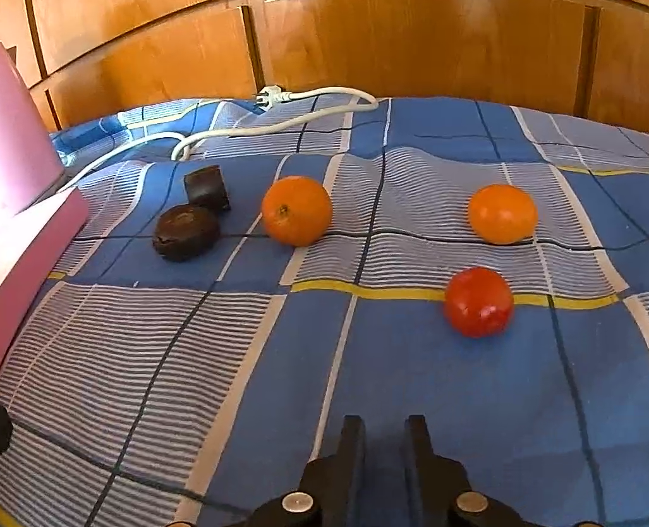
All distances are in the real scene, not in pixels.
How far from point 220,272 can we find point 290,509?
15.8 cm

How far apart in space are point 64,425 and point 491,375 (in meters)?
0.19

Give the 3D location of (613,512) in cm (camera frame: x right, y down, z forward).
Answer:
(8.5, 7.2, 7.3)

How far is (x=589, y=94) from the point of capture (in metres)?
0.36

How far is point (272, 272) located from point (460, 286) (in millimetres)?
99

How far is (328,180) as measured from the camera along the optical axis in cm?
27.3

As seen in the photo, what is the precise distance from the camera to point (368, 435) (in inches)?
4.73

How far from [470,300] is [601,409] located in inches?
2.64

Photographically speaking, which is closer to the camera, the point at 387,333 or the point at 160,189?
the point at 387,333

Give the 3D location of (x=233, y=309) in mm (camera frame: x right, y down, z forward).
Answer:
(-45, 21, 186)

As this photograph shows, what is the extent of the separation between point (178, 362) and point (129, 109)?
19.07 inches

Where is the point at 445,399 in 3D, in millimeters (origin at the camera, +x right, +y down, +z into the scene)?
(43, 48, 127)

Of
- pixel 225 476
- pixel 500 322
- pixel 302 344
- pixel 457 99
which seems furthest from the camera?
pixel 457 99

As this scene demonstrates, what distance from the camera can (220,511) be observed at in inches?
4.11

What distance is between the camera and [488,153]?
28.6 cm

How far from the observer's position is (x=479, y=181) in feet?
0.82

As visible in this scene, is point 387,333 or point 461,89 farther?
point 461,89

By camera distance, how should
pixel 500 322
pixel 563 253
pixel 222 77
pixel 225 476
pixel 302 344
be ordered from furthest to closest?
pixel 222 77 → pixel 563 253 → pixel 302 344 → pixel 500 322 → pixel 225 476

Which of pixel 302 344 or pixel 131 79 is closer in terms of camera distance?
pixel 302 344

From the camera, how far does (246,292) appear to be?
0.639 feet

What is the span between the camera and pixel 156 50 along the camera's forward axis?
434 millimetres

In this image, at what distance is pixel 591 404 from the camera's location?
10.9 cm

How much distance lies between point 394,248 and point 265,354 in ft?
0.29
